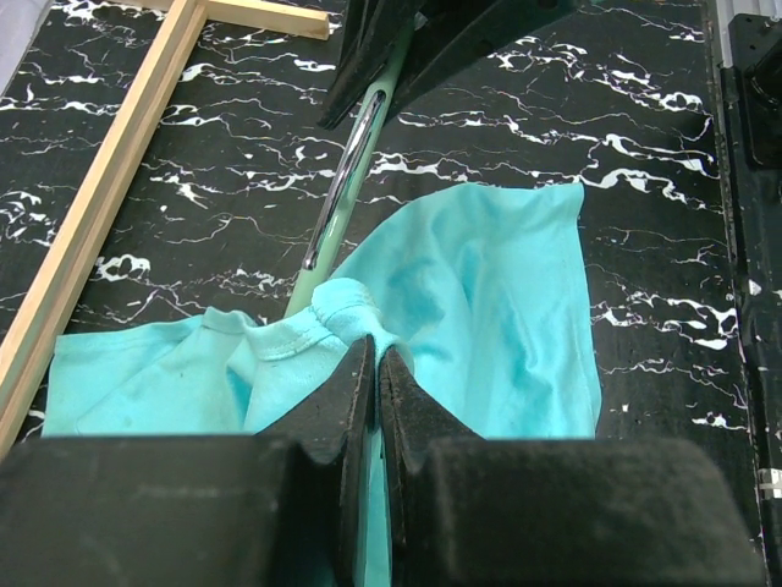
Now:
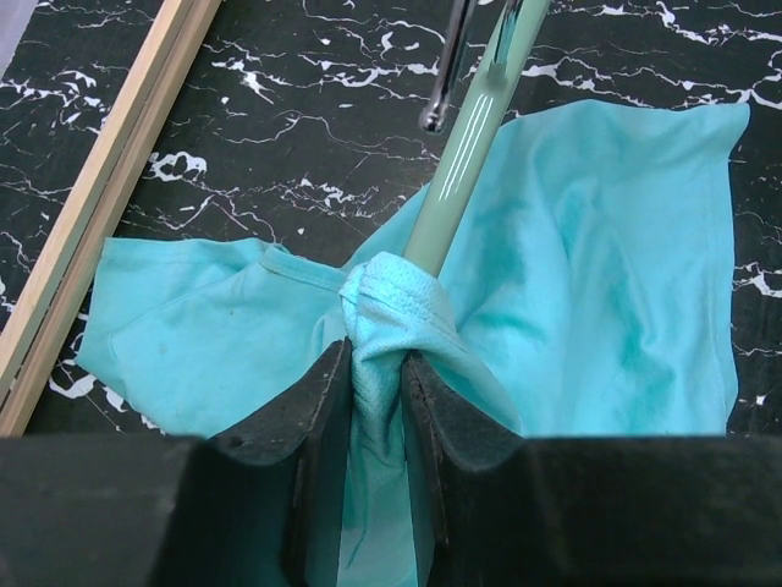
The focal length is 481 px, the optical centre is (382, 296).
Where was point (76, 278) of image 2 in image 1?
[28, 375]
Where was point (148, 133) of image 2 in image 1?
[95, 240]
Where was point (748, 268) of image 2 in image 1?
[600, 306]
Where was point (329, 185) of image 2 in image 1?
[261, 272]
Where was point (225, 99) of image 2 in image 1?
[164, 207]
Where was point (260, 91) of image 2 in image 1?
[195, 198]
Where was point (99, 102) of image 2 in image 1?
[45, 216]
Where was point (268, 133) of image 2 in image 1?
[204, 233]
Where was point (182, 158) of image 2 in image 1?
[127, 260]
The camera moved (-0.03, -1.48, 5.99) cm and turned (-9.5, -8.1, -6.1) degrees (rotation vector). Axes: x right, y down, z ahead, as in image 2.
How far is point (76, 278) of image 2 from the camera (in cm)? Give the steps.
Same point in image 1: (28, 375)
Lens distortion: small
With the camera's turn undone = (28, 375) rotated by (9.5, 8.1, 6.1) degrees = (124, 260)
Disparity in x = 124 - 76 = 48 px
Pixels from centre = 124 - 382 = -258 px
Depth = (focal length * move right - pixels from centre * move ahead) / disparity = (481 * (-0.03) - (-258) * 5.99) / 48 = (-14.43 - (-1545.42)) / 48 = 1530.99 / 48 = 31.9 cm
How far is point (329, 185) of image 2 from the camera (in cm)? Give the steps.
Same point in image 1: (261, 272)
Lens distortion: small
With the camera's turn undone = (261, 272) rotated by (9.5, 8.1, 6.1) degrees = (337, 183)
Disparity in x = 337 - 329 = 8 px, too small to triangulate
Depth ≈ 34.6 cm
